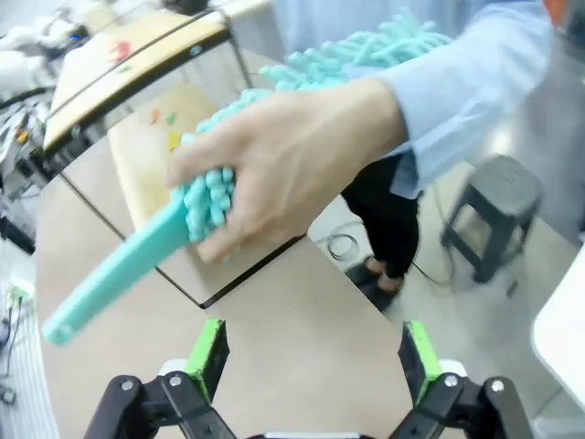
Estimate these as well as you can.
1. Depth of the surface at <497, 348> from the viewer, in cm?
92.7cm
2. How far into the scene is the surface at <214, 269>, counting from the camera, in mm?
566mm
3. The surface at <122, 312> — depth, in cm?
60.1cm
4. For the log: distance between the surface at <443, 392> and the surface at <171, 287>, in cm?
57.0cm
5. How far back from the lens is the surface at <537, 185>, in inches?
34.1in
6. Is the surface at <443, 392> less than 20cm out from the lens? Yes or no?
Yes
